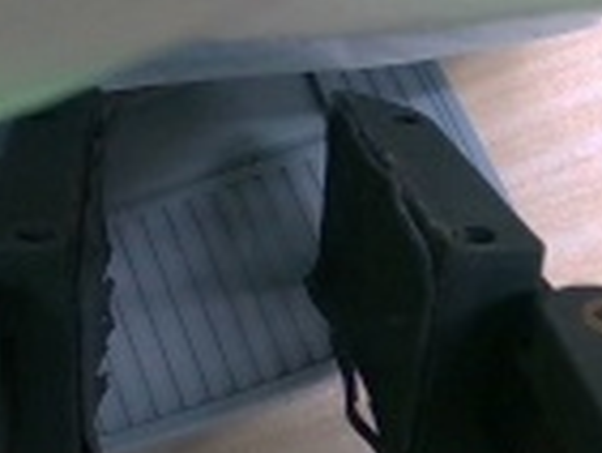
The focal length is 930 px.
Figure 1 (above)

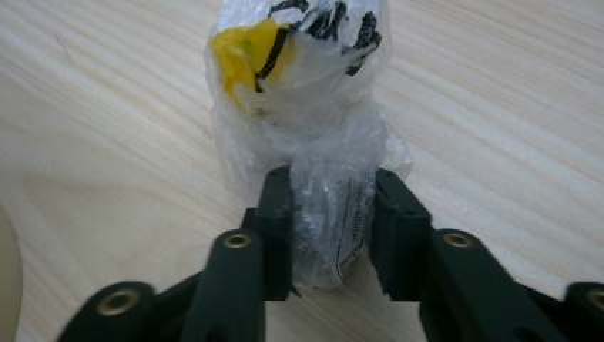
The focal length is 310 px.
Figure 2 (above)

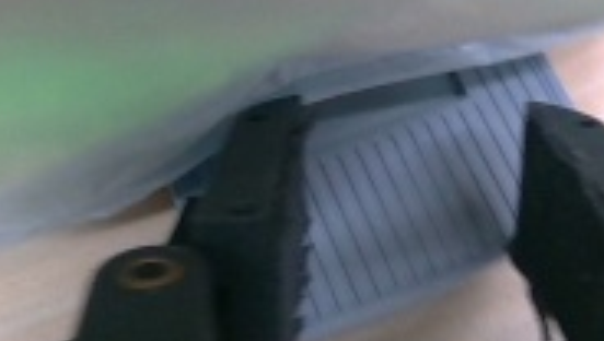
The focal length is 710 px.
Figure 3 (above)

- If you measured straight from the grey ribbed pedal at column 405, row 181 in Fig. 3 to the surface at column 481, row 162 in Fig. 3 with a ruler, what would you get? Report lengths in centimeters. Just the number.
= 1.2
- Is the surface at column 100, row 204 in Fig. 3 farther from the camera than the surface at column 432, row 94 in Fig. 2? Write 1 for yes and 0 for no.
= 0
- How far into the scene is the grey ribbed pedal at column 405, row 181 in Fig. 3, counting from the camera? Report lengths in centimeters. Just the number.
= 10.6
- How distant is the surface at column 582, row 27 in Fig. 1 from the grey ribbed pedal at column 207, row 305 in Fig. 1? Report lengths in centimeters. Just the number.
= 8.0
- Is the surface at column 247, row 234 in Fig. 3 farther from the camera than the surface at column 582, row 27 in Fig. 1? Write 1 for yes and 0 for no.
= 0
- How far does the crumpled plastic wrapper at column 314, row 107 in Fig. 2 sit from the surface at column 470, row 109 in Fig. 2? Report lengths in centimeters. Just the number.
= 8.5
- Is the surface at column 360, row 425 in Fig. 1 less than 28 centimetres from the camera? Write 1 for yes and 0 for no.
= 1
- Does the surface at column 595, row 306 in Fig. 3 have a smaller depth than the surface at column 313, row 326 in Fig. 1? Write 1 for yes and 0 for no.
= 1
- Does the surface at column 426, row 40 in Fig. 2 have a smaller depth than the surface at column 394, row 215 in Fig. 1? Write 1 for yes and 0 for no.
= 0
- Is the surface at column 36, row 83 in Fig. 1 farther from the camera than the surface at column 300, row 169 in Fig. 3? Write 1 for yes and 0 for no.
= 1
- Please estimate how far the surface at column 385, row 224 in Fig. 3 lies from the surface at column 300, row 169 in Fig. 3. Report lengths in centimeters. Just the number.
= 2.0
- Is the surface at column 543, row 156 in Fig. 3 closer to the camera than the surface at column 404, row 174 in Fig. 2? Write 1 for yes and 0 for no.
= 1
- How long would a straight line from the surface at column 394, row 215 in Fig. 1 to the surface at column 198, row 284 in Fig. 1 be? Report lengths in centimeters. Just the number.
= 3.2
